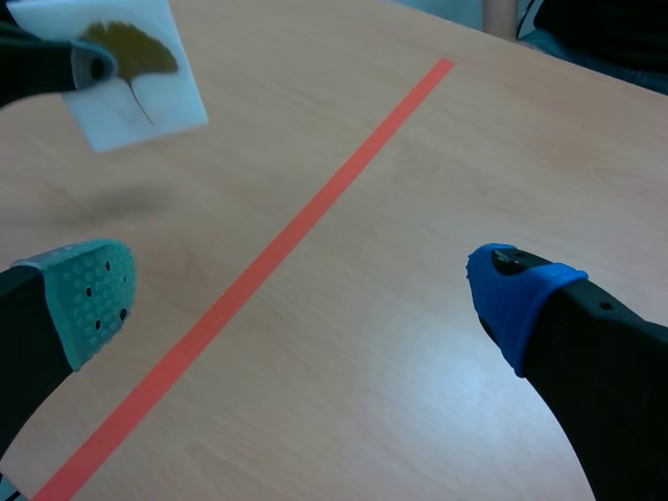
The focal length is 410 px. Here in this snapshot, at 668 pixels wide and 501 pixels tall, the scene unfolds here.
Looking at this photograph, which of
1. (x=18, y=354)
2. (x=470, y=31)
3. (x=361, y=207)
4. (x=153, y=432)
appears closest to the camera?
(x=18, y=354)

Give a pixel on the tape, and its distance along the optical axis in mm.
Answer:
(260,272), 354 mm

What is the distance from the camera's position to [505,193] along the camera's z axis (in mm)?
413

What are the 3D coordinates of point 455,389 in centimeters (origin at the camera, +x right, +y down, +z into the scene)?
(8.6, 10.6, 30.4)

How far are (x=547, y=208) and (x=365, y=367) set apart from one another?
246mm

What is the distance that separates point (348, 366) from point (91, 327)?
0.775 ft

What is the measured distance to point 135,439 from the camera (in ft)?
0.911

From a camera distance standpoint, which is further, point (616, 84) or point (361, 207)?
point (616, 84)

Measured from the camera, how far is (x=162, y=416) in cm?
28.6

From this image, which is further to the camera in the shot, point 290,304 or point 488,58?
point 488,58

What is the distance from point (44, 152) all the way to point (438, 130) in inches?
16.76

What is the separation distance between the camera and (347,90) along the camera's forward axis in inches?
19.57

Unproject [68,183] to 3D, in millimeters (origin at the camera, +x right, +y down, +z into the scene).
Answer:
(-271, -65, 402)

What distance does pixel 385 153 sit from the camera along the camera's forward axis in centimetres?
43.9

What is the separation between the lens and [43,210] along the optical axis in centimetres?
38.2

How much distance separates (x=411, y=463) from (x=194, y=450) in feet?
0.486

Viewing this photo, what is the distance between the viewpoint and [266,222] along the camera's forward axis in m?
0.383

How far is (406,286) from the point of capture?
1.153ft
